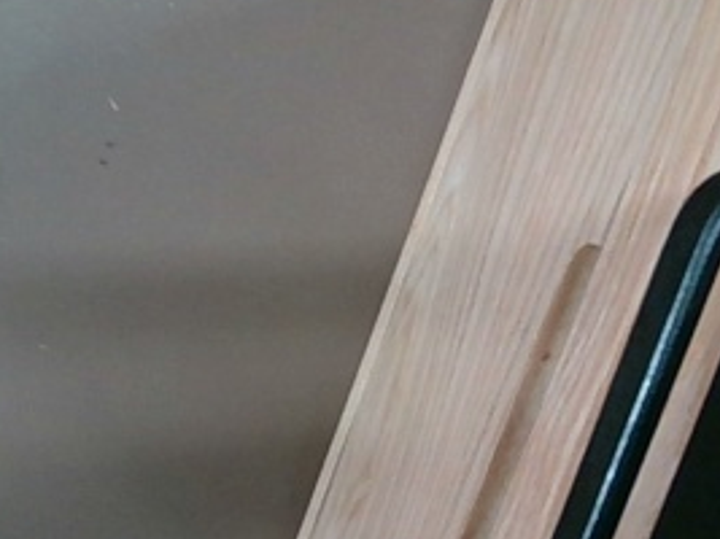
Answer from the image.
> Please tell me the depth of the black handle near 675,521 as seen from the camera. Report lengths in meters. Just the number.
0.236
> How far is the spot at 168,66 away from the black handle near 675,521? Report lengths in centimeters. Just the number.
27.8
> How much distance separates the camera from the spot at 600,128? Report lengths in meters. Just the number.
0.337
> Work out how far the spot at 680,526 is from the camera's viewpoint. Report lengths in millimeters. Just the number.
235
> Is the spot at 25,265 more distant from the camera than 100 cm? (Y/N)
N
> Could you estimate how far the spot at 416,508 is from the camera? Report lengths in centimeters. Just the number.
38.2
